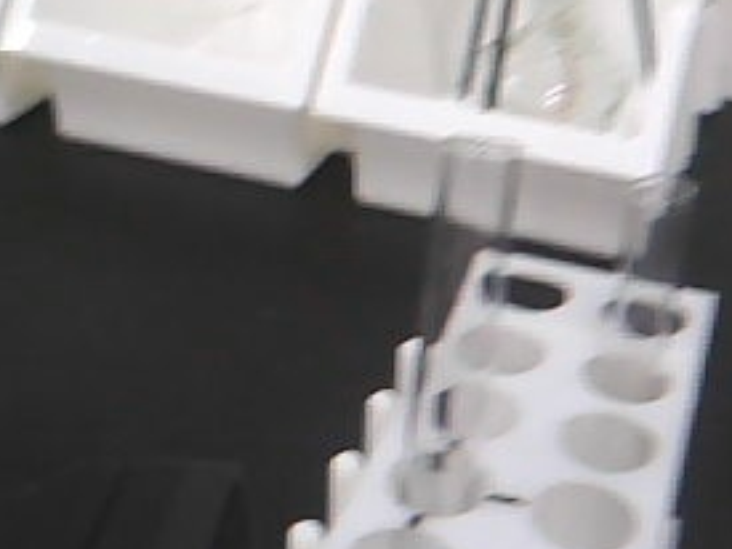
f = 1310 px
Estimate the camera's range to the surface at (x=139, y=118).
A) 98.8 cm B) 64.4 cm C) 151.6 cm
B)
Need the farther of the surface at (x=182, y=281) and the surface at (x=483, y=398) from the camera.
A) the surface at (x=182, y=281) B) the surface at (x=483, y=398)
A)
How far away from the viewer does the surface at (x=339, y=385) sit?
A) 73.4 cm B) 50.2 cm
B)
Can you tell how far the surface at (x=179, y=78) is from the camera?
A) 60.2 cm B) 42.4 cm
A)
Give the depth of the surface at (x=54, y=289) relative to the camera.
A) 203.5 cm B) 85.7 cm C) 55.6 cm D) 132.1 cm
C)
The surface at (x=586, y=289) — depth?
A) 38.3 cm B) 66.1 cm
A)
